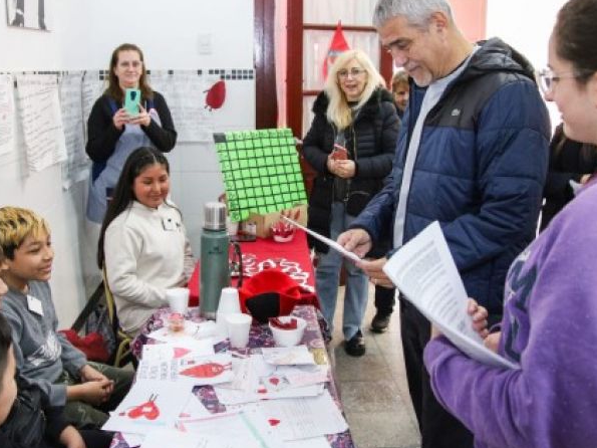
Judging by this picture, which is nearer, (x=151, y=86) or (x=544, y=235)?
(x=544, y=235)

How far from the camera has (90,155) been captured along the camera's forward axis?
3494mm

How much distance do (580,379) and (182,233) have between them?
2196 millimetres

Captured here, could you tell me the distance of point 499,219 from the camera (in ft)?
5.45

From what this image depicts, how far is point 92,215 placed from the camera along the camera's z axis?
12.5ft

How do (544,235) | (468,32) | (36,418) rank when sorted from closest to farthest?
(544,235)
(36,418)
(468,32)

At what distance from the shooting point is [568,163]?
291 centimetres

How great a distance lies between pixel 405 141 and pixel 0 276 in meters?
1.22

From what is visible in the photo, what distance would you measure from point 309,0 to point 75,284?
88.8 inches

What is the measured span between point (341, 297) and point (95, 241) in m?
1.68

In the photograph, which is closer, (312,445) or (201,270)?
(312,445)

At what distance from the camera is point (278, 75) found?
4.58m

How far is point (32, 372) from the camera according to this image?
1.81 metres

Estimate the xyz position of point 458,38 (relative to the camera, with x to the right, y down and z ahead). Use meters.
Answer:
(0.44, -0.51, 1.78)

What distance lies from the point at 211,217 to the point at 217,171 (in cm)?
250

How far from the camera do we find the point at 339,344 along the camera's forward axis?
3677 mm

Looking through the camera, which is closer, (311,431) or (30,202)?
(311,431)

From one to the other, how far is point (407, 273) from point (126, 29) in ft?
11.8

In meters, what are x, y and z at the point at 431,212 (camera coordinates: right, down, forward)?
(0.37, -0.03, 1.80)

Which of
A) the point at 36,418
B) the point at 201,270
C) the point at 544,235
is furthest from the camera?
the point at 201,270

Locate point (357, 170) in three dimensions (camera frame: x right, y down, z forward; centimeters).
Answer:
(31, -28, 335)

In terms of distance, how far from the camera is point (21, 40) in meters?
2.84

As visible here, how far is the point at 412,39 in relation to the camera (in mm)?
1762
